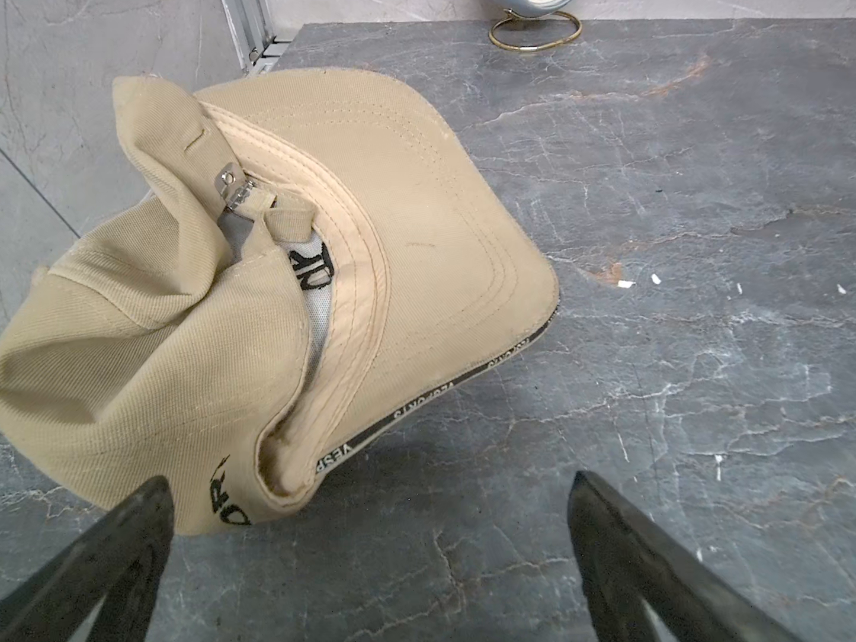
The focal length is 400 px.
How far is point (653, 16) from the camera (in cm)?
35.0
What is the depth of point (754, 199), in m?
0.21
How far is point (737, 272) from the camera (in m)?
0.18
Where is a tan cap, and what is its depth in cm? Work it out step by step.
Position in the image: (295, 285)
Opposite edges: (7, 438), (445, 123)
Size in the image = sqrt((445 - 7)^2 + (438 - 123)^2) = 540 px
True size ≈ 22.6 cm
Depth = focal length * true size / size in the image = 400 * 22.6 / 540 = 16.7 cm
